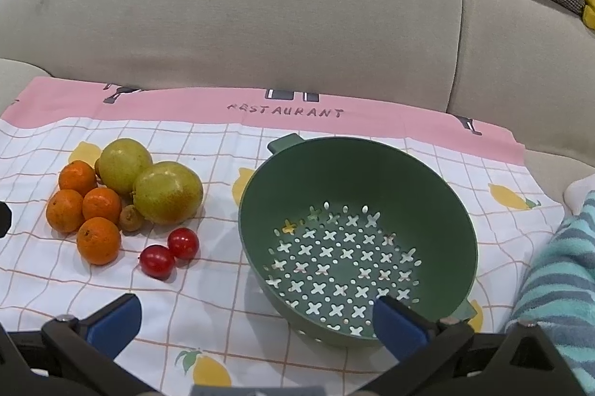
Because of the pear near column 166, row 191, which side of the frame is the risky lane, right or left?
A) right
B) left
B
From the camera's view, which way should the green colander be slid if it is meant to get closer to the pear sideways: right or left?
A) right
B) left
B
